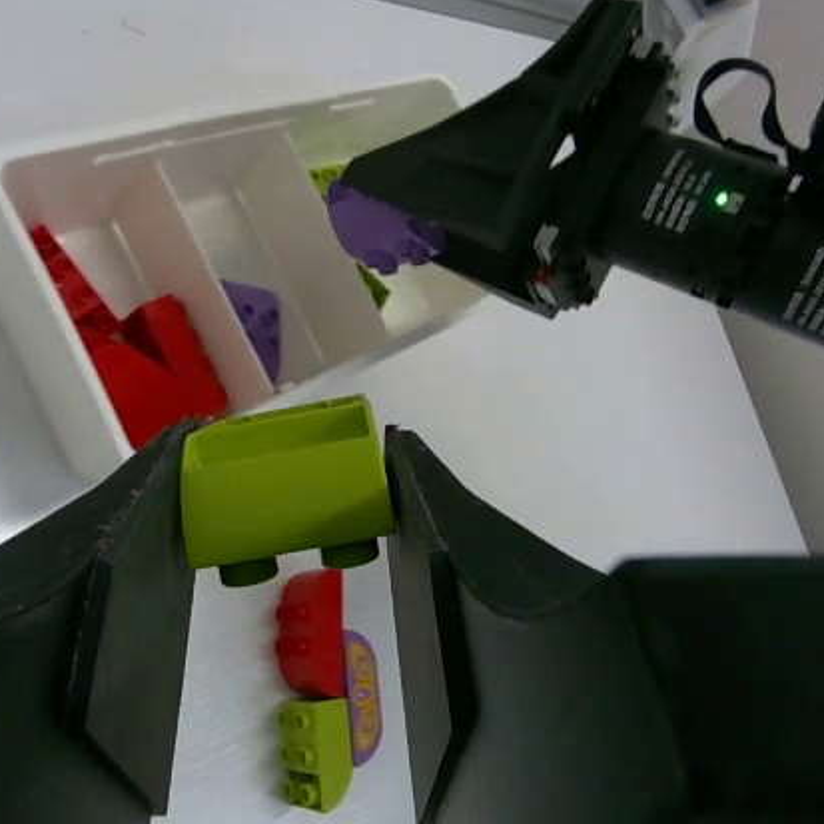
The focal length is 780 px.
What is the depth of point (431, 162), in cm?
31.2
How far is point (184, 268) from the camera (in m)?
0.38
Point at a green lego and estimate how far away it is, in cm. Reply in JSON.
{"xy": [292, 479], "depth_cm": 12.5}
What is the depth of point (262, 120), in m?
0.40
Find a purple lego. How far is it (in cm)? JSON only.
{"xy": [382, 236], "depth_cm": 33.6}
